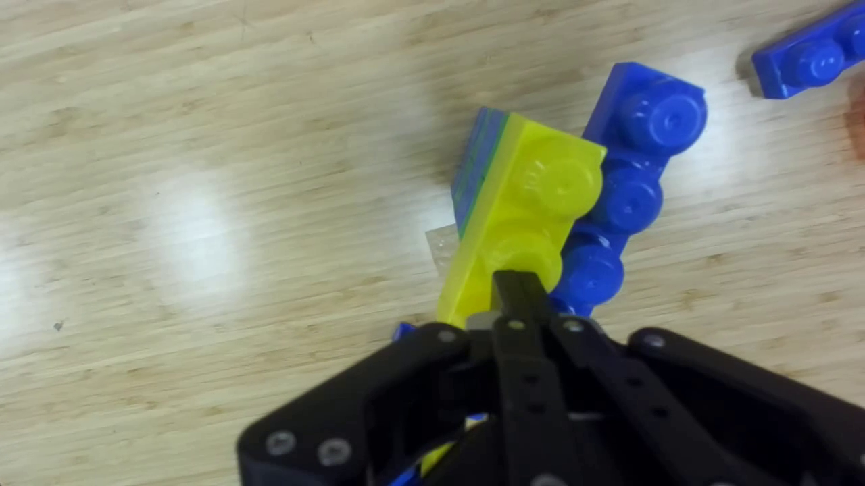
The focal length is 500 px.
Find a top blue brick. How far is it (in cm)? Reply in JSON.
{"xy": [803, 61], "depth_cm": 28.8}
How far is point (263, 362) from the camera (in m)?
0.399
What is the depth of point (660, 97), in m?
0.169
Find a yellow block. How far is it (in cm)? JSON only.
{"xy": [542, 183], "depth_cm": 16.4}
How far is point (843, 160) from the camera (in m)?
0.341
